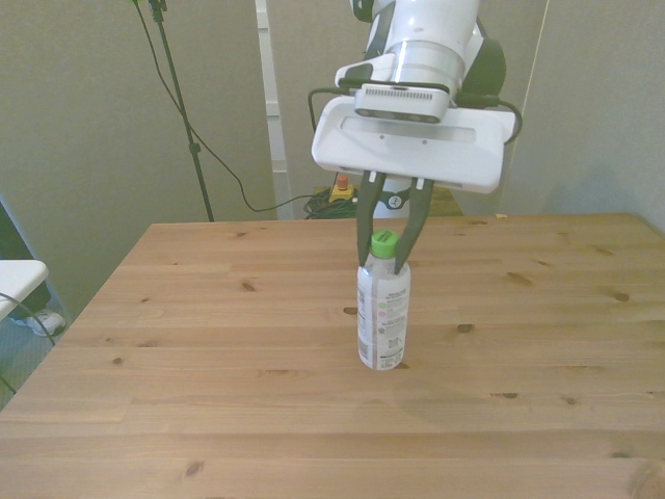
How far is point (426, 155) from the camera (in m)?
0.403
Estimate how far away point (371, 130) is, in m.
0.426
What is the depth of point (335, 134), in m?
0.438
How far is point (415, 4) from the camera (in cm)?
40.4
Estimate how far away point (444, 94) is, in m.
0.398
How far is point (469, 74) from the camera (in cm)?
49.1
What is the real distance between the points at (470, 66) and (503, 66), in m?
0.048
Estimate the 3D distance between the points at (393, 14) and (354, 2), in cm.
40.6
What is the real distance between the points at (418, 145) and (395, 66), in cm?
8.1
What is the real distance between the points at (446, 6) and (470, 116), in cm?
11.0
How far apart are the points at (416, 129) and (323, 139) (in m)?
0.099
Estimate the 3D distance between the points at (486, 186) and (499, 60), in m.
0.193
